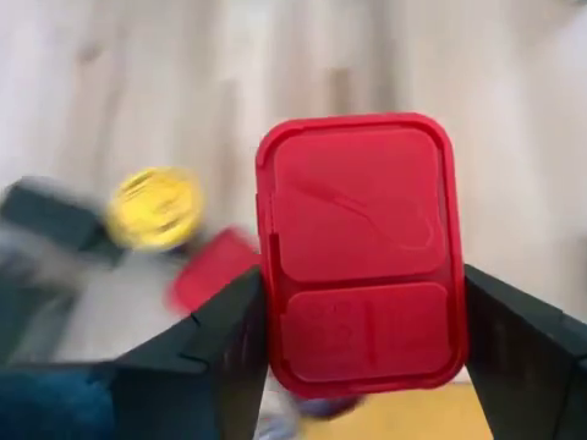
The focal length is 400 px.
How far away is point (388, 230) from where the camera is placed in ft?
0.292

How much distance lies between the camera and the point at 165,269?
0.333 meters

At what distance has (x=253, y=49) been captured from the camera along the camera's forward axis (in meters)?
0.394

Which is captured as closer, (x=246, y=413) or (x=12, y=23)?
(x=246, y=413)

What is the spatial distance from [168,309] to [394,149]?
280mm

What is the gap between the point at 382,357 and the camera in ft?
0.293

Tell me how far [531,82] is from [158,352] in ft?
0.966

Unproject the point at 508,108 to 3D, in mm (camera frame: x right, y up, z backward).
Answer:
(143, 75, -251)

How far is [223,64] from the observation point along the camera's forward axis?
1.264 feet

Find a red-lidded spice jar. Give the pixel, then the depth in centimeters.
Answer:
(362, 249), 9.0 centimeters

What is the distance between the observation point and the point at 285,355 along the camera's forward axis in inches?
3.56

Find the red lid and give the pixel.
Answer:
(291,287)

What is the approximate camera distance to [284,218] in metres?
0.092

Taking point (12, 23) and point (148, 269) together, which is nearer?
point (148, 269)

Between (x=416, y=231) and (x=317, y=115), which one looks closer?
(x=416, y=231)

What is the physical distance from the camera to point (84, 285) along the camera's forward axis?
0.321 m

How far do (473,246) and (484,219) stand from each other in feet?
0.063

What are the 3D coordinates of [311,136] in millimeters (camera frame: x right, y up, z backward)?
(4, 19, -92)
